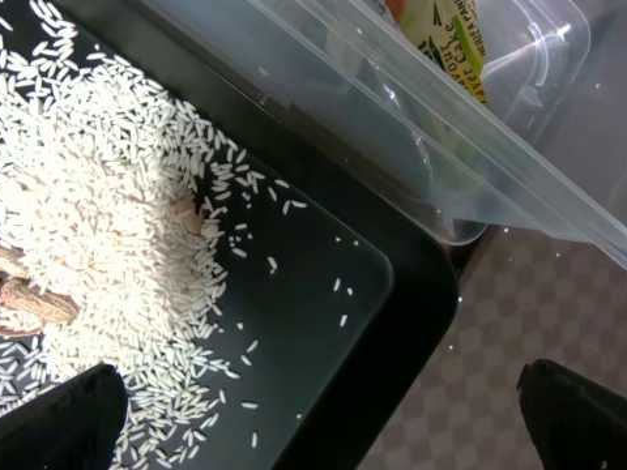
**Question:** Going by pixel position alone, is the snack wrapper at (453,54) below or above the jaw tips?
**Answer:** above

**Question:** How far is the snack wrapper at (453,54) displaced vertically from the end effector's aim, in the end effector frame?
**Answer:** up by 0.063 m

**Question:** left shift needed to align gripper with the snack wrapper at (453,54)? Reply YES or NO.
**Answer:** NO

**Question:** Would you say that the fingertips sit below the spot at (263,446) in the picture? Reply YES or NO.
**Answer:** NO

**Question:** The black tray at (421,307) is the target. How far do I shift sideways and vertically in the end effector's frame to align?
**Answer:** right by 0.046 m, down by 0.040 m

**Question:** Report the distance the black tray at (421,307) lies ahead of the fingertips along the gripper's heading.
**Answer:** 0.087 m

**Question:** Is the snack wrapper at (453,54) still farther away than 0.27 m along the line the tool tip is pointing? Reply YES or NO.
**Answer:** NO

